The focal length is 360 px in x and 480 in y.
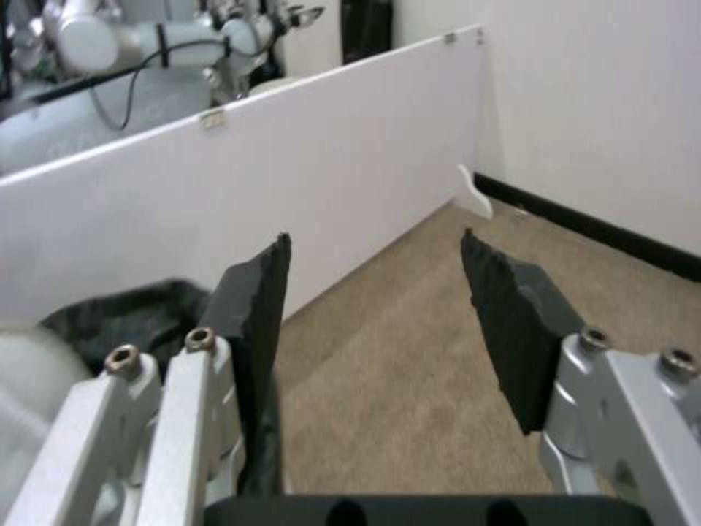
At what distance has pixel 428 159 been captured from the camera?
1.066 metres

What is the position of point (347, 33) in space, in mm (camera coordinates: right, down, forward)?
(-17, -718, 1489)

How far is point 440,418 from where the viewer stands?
0.676 m

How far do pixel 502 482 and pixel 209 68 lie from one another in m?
0.998

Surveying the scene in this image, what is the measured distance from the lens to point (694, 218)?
0.834m

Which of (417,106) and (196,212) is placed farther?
(417,106)

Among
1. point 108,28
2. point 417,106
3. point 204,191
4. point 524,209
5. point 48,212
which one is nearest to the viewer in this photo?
point 48,212

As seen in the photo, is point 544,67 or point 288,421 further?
point 544,67

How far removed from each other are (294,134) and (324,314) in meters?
0.340

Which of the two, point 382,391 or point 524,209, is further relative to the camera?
point 524,209

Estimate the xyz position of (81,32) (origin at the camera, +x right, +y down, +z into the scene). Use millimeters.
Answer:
(-571, -360, 743)

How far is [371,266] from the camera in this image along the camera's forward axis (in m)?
1.016

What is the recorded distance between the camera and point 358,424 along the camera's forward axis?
683mm

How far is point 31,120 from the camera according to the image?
0.824 metres

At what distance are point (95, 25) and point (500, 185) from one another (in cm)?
114.6

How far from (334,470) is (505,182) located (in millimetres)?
907

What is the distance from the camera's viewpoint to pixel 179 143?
1.987 feet

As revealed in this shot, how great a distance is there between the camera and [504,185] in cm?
117.6

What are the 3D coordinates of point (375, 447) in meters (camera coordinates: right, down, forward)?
(0.044, 0.257, 0.649)

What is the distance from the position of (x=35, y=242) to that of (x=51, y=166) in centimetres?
8.7

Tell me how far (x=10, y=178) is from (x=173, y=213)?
21.1 cm

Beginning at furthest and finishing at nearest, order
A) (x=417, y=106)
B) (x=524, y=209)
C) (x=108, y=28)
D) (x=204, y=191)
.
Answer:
(x=524, y=209)
(x=417, y=106)
(x=108, y=28)
(x=204, y=191)

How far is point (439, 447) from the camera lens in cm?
63.8
